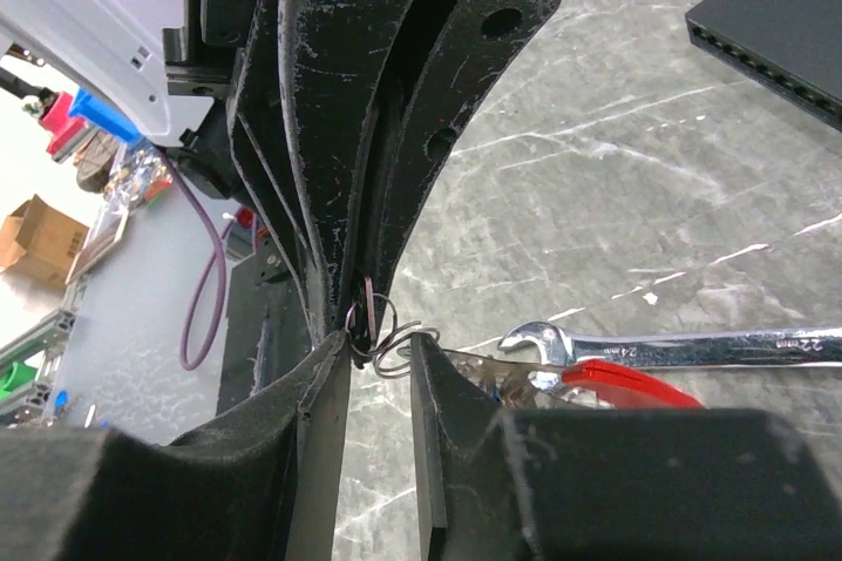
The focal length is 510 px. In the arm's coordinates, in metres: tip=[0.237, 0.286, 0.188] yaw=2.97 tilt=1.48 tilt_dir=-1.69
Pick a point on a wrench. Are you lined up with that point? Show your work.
Wrench: pixel (840, 345)
Spot straight below the gripper: (575, 467)
Gap right in the picture ~ 0.130 m
Gap up in the picture ~ 0.034 m
Picture right, in the arm's axes = (cos(yaw), sin(yaw)) = (cos(2.97), sin(2.97)) = (-0.985, 0.171)
Picture up, in the arm's axes = (-sin(yaw), cos(yaw)) = (-0.171, -0.985)
Move = gap right * picture right + gap up * picture up = 0.130 * (-0.985, 0.171) + 0.034 * (-0.171, -0.985) = (-0.134, -0.011) m
Goal = tip + move = (0.237, 0.286) + (-0.134, -0.011) = (0.103, 0.275) m
Distance to move = sqrt((-0.134)**2 + (-0.011)**2) = 0.134 m
Lined up (within 0.02 m)? 0.134 >= 0.02, so no
